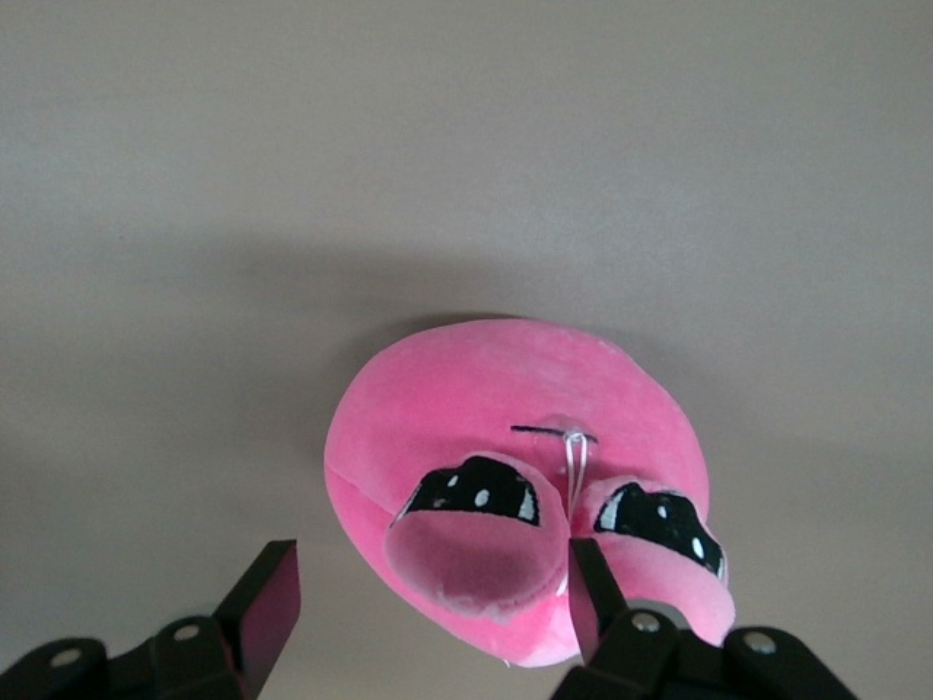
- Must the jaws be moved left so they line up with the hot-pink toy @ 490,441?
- No
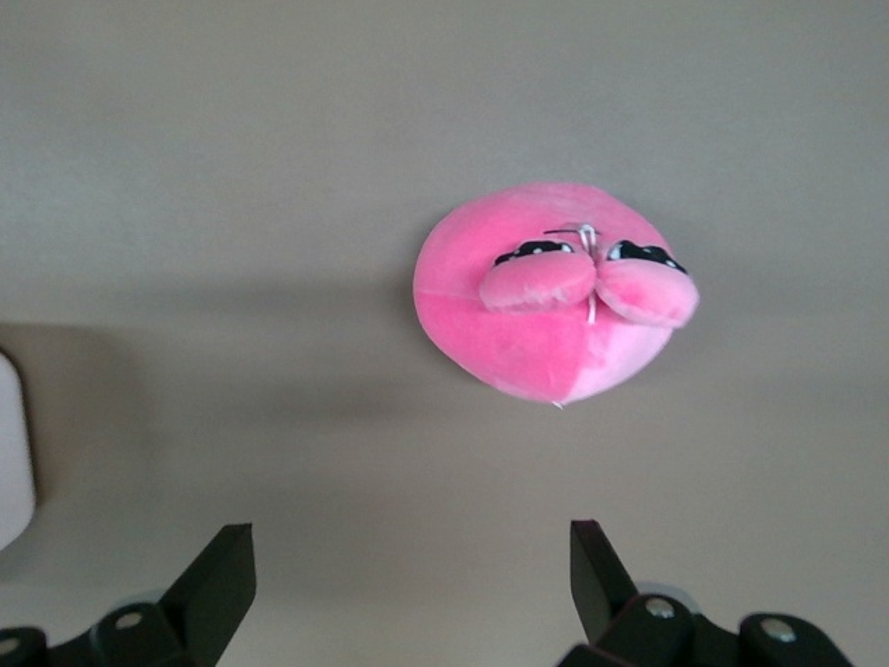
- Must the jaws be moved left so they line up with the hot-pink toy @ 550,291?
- No
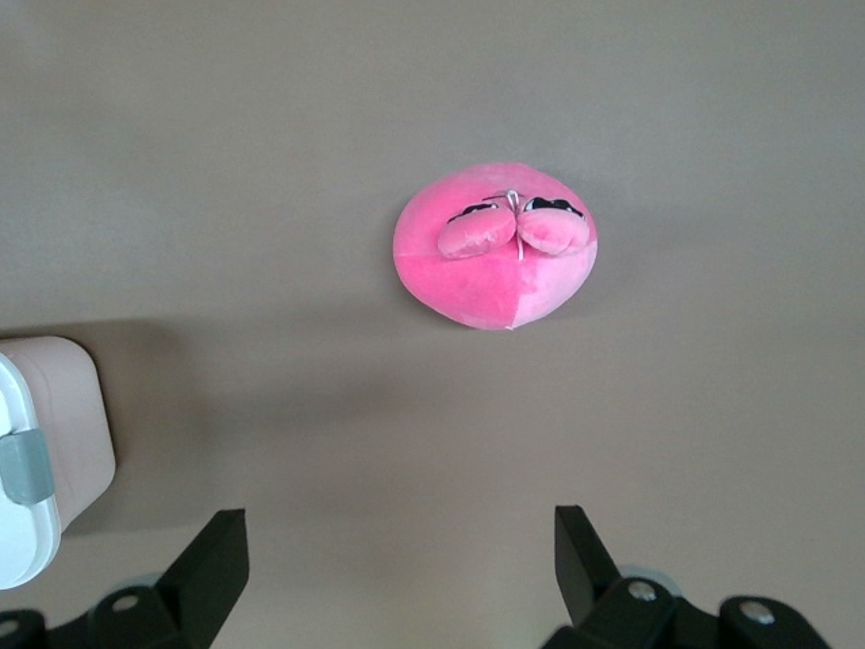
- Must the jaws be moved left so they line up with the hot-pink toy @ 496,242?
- No
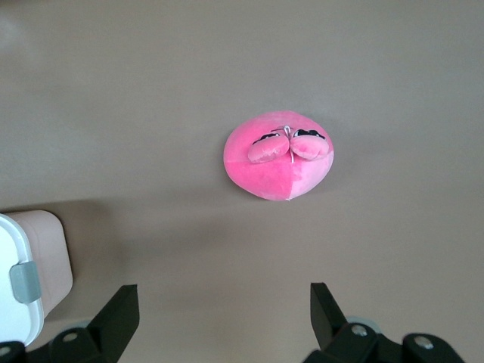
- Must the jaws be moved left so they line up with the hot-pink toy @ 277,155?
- No
